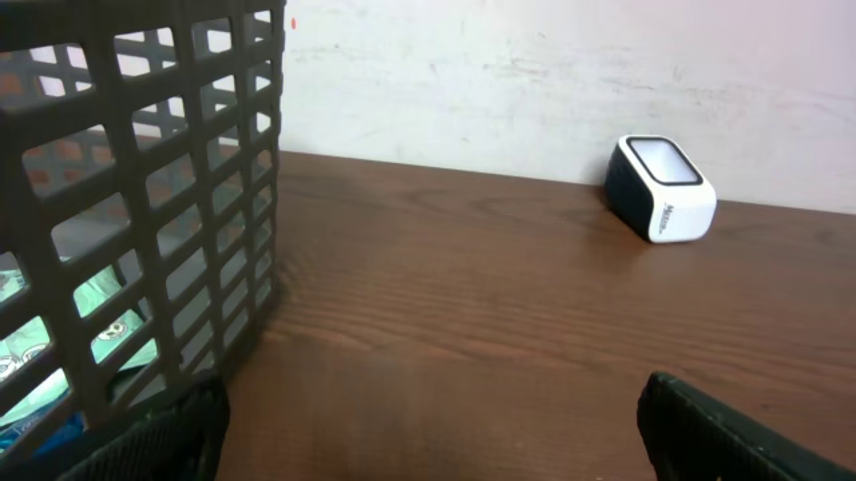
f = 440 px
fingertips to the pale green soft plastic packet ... 25 centimetres
